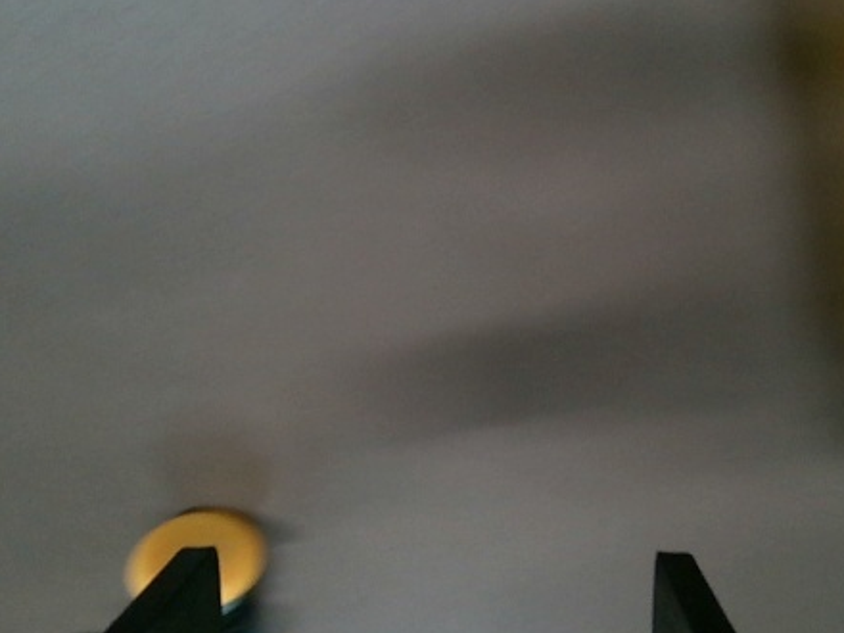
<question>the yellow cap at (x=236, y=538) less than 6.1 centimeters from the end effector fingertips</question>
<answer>No.</answer>
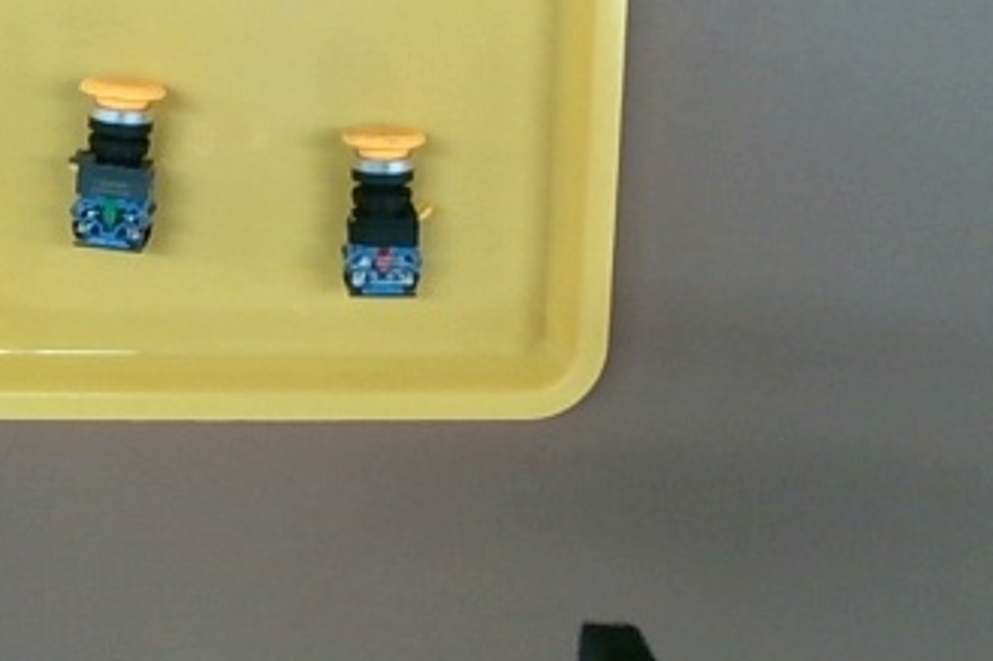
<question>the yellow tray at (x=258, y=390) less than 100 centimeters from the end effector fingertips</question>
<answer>Yes.</answer>
